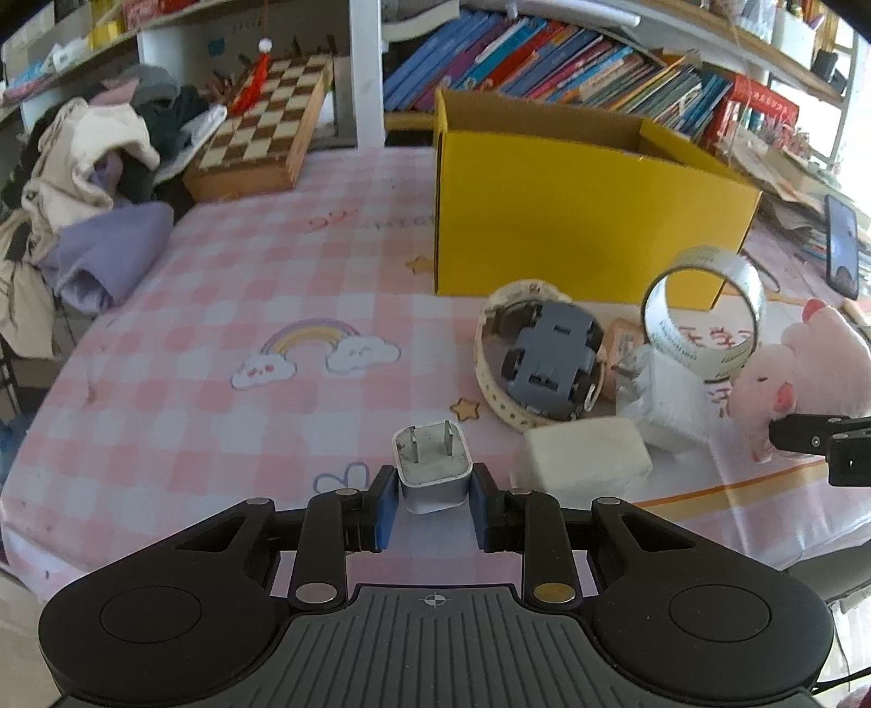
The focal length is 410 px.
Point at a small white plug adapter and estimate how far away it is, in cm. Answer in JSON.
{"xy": [433, 472], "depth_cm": 13.5}
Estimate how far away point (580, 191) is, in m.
0.211
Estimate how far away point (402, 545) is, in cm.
16.0
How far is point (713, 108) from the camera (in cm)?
48.7
